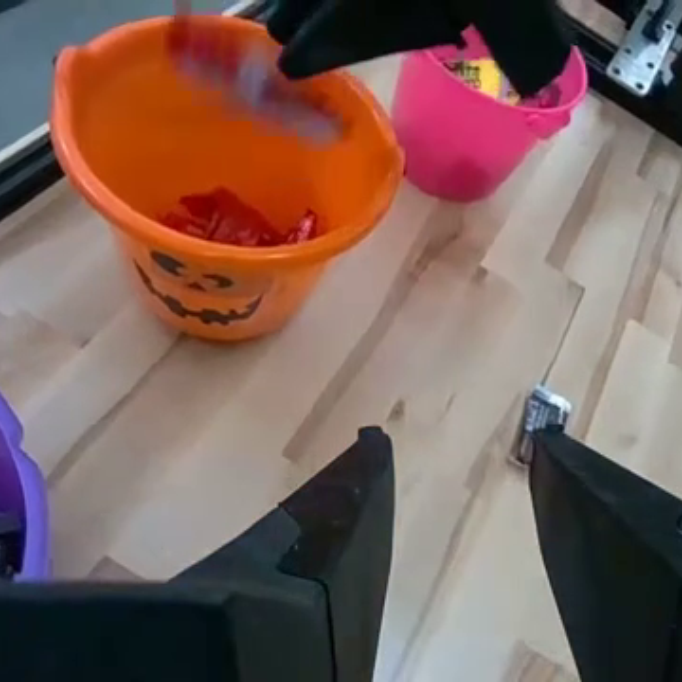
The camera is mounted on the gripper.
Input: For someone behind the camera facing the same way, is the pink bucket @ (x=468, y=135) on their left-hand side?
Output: no
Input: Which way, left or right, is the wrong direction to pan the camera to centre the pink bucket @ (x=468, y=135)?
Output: left
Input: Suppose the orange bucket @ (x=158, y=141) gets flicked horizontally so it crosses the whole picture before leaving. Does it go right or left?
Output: right
